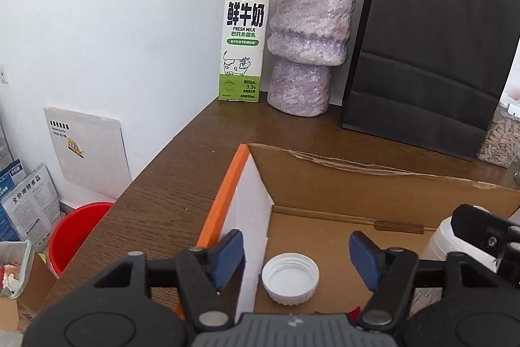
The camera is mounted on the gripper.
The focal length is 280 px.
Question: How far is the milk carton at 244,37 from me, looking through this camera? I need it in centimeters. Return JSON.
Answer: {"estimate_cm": 41.9}

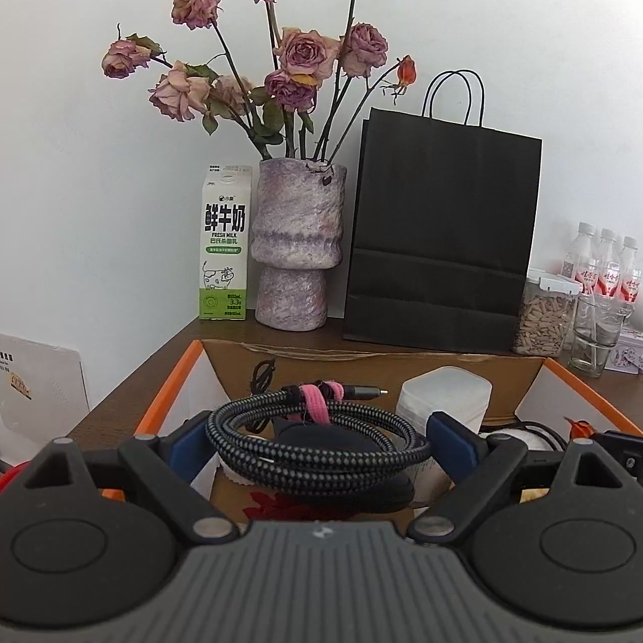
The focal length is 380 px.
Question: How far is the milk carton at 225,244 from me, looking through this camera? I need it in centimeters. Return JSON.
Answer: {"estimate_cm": 53.5}

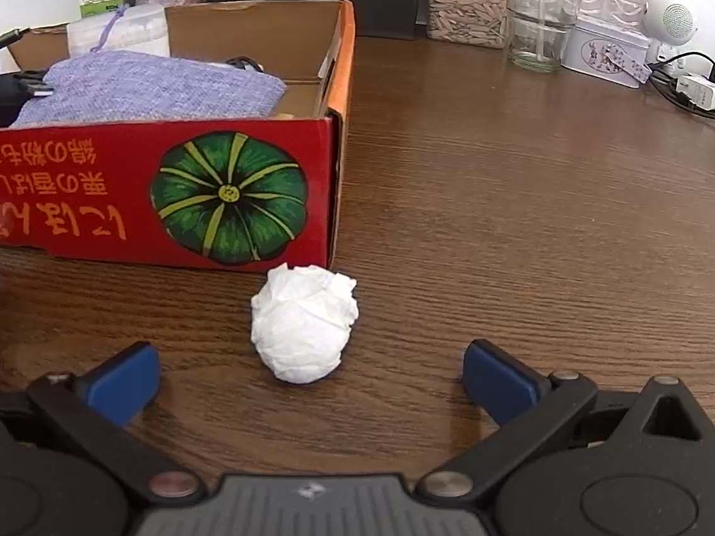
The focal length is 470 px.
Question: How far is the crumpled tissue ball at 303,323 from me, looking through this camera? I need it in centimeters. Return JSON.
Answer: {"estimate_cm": 14.8}

